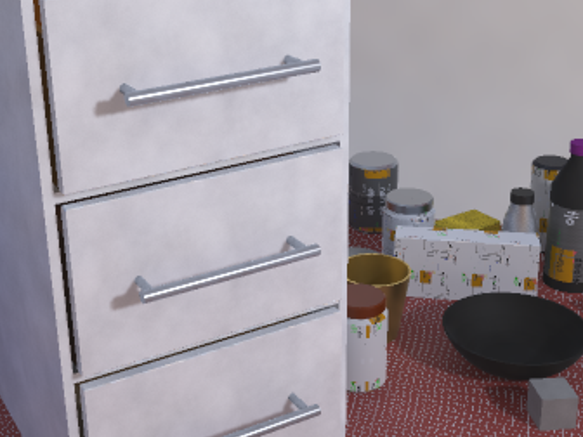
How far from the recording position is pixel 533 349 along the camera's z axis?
118.2cm

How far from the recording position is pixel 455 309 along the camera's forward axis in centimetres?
119.2

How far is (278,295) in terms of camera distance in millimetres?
891

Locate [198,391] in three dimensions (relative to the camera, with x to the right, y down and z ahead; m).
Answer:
(-0.085, 0.156, 0.880)

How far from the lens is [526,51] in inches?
67.66

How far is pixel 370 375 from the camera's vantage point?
3.577 feet

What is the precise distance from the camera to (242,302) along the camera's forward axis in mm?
871

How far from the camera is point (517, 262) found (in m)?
1.264

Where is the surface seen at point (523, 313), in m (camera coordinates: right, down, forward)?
(0.279, 0.114, 1.213)

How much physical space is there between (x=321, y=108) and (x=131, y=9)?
20.4cm

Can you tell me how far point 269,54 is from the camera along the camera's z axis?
796mm

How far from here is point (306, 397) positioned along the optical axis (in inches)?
37.54

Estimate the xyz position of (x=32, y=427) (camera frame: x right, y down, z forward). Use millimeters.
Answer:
(-262, 211, 969)
